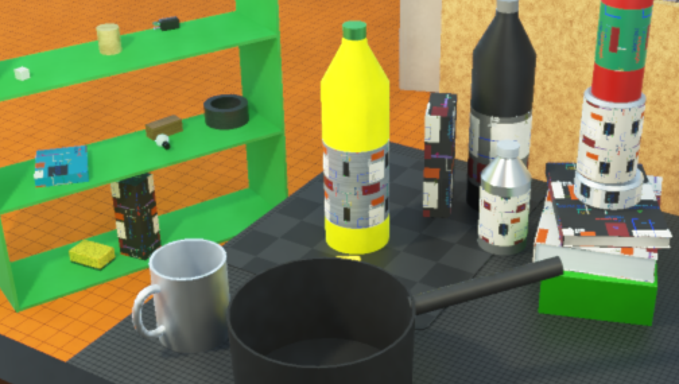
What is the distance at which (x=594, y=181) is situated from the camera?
1.246 meters

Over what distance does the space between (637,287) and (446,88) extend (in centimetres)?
78.9

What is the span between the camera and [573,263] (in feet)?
4.038

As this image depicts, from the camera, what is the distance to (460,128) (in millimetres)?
1941

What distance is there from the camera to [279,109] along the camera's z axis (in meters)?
2.503

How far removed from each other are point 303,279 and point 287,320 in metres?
0.055

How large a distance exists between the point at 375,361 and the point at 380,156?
0.380 m

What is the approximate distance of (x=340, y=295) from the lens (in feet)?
3.912

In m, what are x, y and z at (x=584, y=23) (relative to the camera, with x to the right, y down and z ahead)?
(0.414, -0.286, 1.712)

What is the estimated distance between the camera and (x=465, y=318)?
49.44 inches

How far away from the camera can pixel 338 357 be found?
1.189 metres

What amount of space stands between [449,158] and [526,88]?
0.469ft

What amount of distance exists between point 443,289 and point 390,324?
0.098 m

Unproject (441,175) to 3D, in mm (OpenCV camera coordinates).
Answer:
(143, -23, 1432)

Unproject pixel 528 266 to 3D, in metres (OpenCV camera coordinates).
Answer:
(0.206, 0.081, 1.103)

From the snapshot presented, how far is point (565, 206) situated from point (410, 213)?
0.903 ft

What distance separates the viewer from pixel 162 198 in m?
2.767

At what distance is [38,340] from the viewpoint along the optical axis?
2.234m
